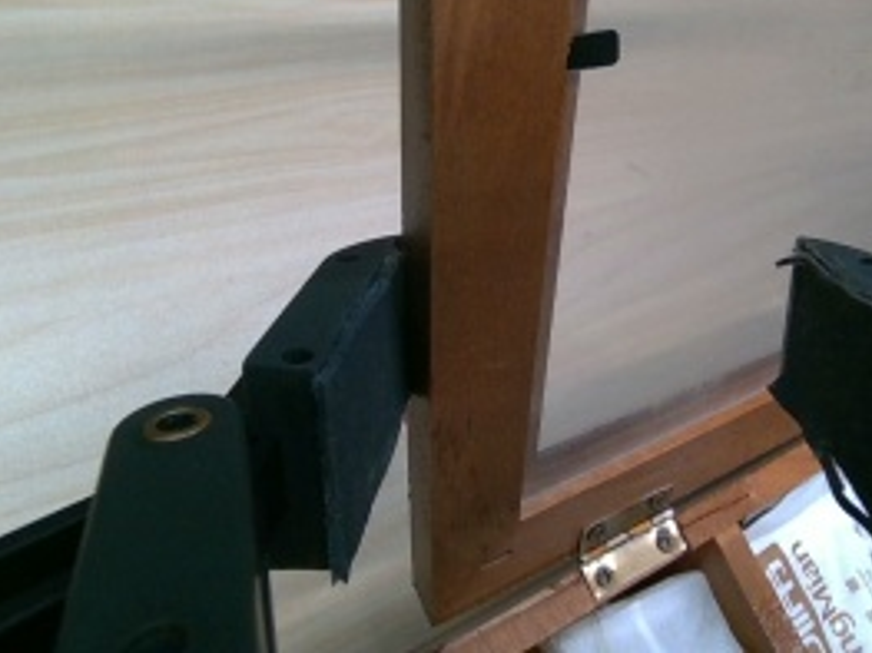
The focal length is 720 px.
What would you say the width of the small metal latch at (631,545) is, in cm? 1.3
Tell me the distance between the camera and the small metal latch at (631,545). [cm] 14.6
